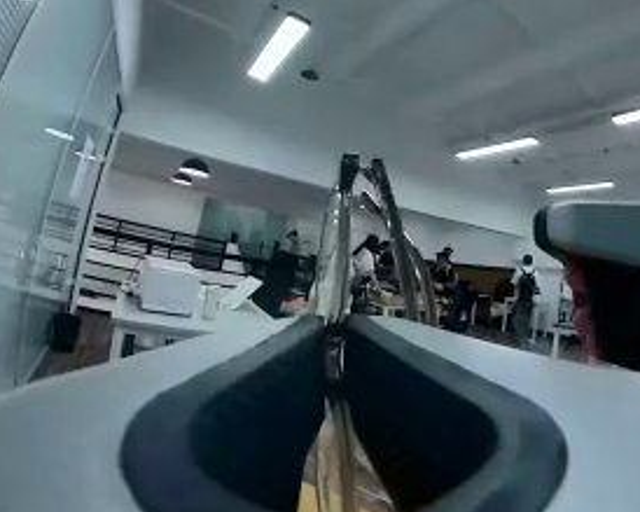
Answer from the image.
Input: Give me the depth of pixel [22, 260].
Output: 1.63 metres
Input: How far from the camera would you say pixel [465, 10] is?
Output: 2.69 metres
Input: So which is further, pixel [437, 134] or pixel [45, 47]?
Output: Pixel [437, 134]
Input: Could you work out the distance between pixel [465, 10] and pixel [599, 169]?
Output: 4.88 metres
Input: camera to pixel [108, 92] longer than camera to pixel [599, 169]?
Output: No
